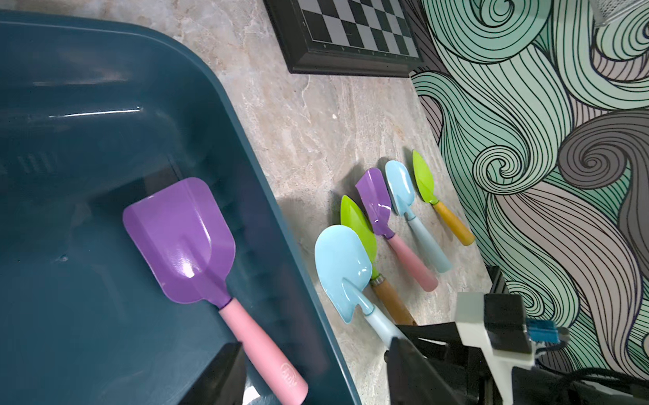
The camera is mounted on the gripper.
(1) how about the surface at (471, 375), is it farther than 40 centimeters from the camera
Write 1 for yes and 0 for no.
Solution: 0
